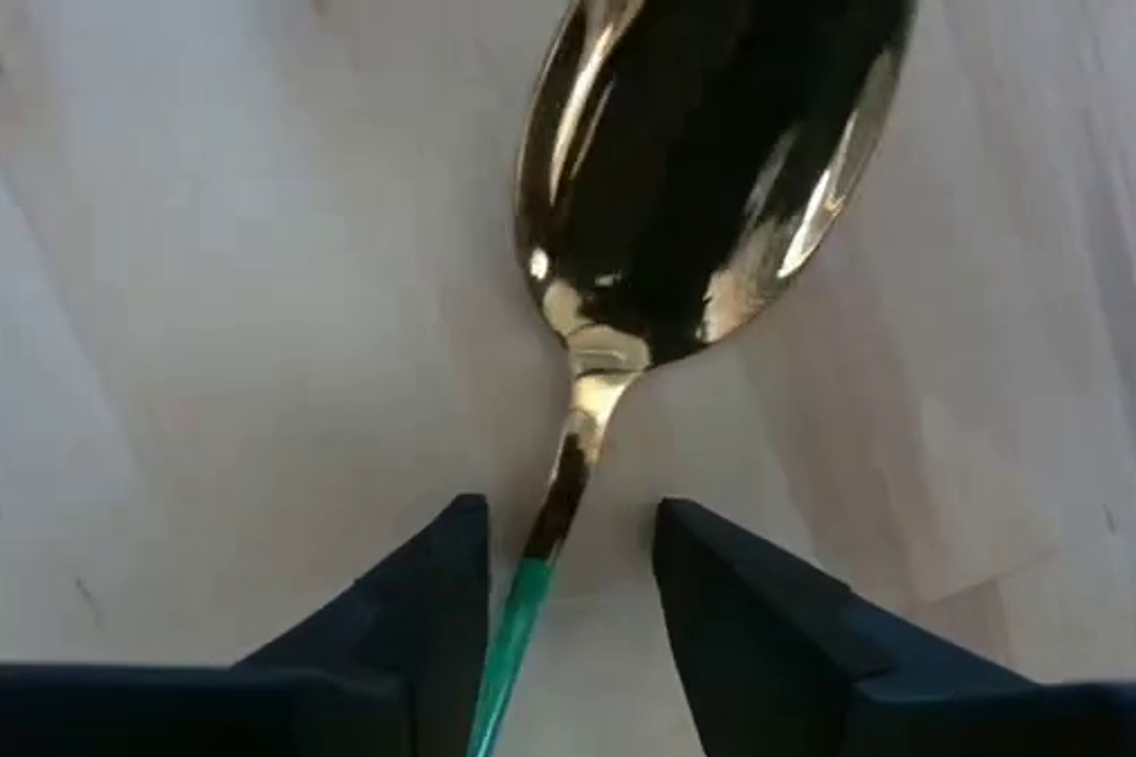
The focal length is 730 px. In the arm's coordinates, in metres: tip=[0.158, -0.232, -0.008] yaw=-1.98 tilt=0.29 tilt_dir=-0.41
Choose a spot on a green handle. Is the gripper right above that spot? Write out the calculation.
Green handle: at (508, 654)
Spot straight below the gripper: (560, 538)
Gap right in the image ≈ -0.008 m
Gap up in the image ≈ -0.017 m
Image right, in the arm's axes = (cos(yaw), sin(yaw)) = (cos(-1.98), sin(-1.98)) = (-0.398, -0.917)
Image up, in the arm's axes = (-sin(yaw), cos(yaw)) = (0.917, -0.398)
Move = gap right · image right + gap up · image up = -0.008 · (-0.398, -0.917) + (-0.017) · (0.917, -0.398) = (-0.012, 0.014) m
New position = tip + move = (0.158, -0.232) + (-0.012, 0.014) = (0.146, -0.218) m
Distance to move = √((-0.012)² + 0.014²) = 0.018 m
Lined up (within 0.02 m)? 0.018 < 0.02, so yes
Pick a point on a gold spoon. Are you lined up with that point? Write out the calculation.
Gold spoon: at (701, 167)
Spot straight below the gripper: (560, 538)
Gap right in the image ≈ 0.016 m
Gap up in the image ≈ 0.051 m
Image right, in the arm's axes = (cos(yaw), sin(yaw)) = (cos(-1.98), sin(-1.98)) = (-0.398, -0.917)
Image up, in the arm's axes = (-sin(yaw), cos(yaw)) = (0.917, -0.398)
Move = gap right · image right + gap up · image up = 0.016 · (-0.398, -0.917) + 0.051 · (0.917, -0.398) = (0.040, -0.035) m
New position = tip + move = (0.158, -0.232) + (0.040, -0.035) = (0.198, -0.267) m
Distance to move = √(0.040² + (-0.035)²) = 0.053 m
Lined up (within 0.02 m)? 0.053 ≥ 0.02, so no
